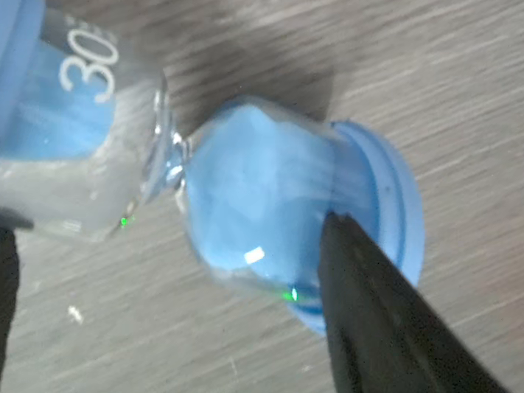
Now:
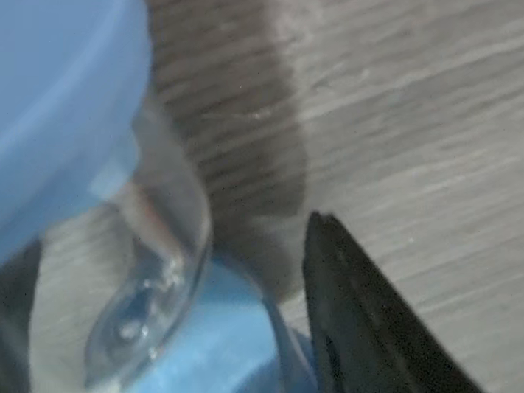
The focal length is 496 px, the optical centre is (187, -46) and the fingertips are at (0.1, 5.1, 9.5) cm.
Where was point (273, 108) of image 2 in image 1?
[235, 16]
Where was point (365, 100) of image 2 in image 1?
[301, 14]
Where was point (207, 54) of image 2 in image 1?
out of view
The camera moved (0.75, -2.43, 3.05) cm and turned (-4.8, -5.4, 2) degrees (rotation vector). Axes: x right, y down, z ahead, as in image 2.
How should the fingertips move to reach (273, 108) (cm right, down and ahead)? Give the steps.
Match in image 1: (235, 16)
Lens distortion: small
With the camera's turn undone = (235, 16) rotated by (4.8, 5.4, -2) degrees = (284, -28)
Parallax in y = -28 - 108 = -136 px
Pixels from centre = -28 - (-46) = 18 px
Depth = (focal length * move down - pixels from centre * move ahead) / parallax = (496 * (-2.43) - 18 * 3.05) / (-136) = (-1205.28 - 54.9) / (-136) = -1260.18 / (-136) = 9.3 cm
Right of the camera ≈ 1.6 cm
Down from the camera ≈ 2.7 cm
From the fingertips = (right, down, depth) - fingertips = (1.6, 2.7, 9.3) - (0.1, 5.1, 9.5) = (1.5, -2.4, -0.2) cm
Between the fingers? no
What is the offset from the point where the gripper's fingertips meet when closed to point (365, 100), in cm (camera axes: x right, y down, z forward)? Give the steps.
Match in image 1: (301, 14)
Lens distortion: small
With the camera's turn undone = (301, 14) rotated by (4.8, 5.4, -2) degrees = (352, -32)
Parallax in y = -32 - 100 = -132 px
Pixels from centre = -32 - (-46) = 14 px
Depth = (focal length * move down - pixels from centre * move ahead) / parallax = (496 * (-2.43) - 14 * 3.05) / (-132) = (-1205.28 - 42.7) / (-132) = -1247.98 / (-132) = 9.5 cm
Right of the camera ≈ 3.4 cm
Down from the camera ≈ 2.6 cm
From the fingertips = (right, down, depth) - fingertips = (3.4, 2.6, 9.5) - (0.1, 5.1, 9.5) = (3.3, -2.5, 0.0) cm
Between the fingers? no
